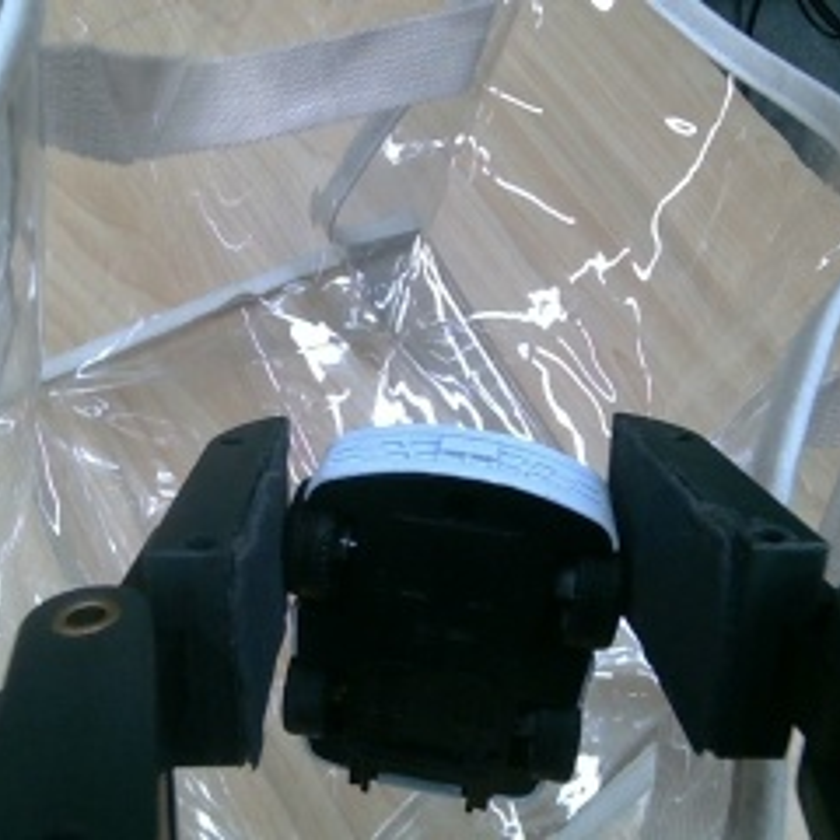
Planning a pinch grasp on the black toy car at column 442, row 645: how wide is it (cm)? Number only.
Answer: 3.8
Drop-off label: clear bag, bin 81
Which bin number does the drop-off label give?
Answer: The label gives bin 81.
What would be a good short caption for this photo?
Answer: Gripper holding an object over a clear bag
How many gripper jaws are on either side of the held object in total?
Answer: Two
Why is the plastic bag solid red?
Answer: It isn't red; it's clear and see-through.
